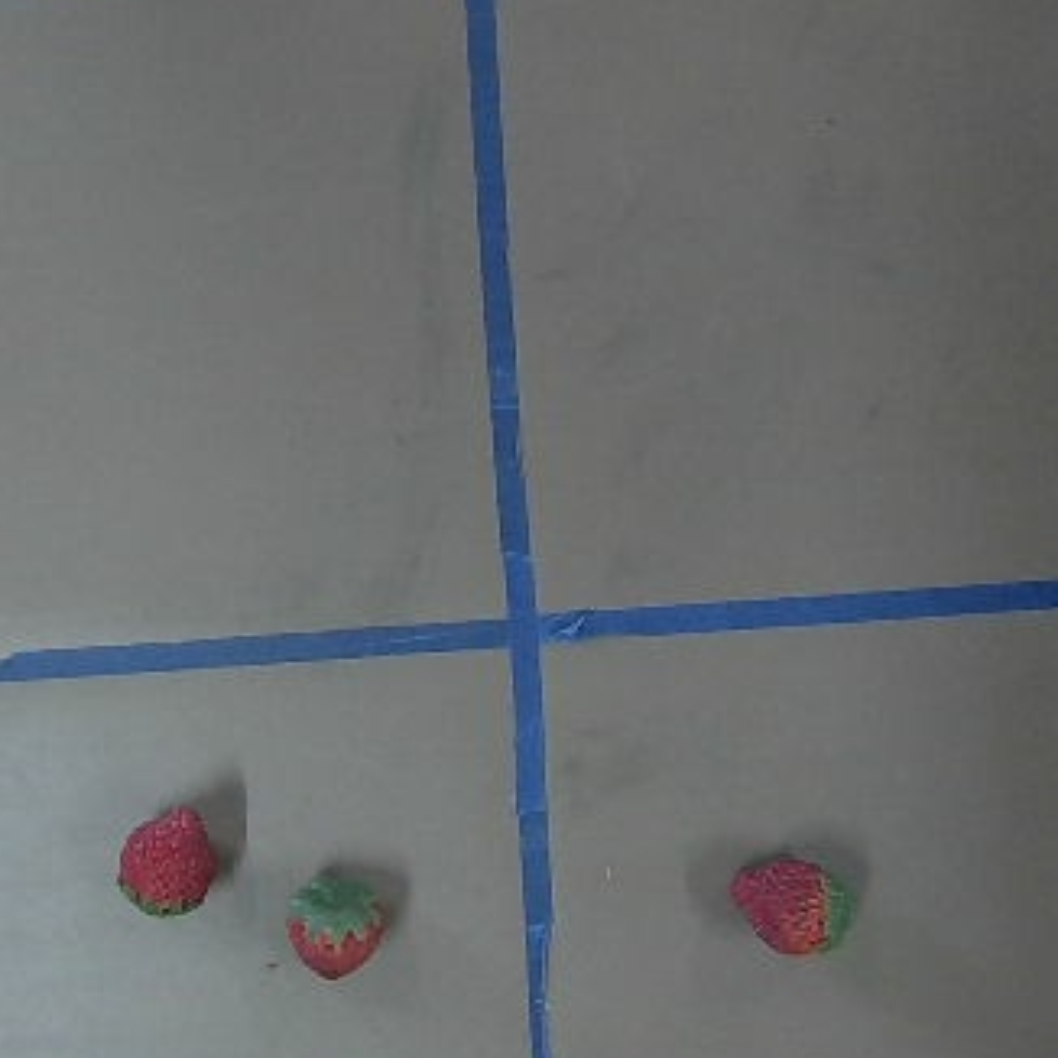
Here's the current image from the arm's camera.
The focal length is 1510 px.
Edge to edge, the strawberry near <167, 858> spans 3 centimetres.
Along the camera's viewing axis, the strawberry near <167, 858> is 49 centimetres out.
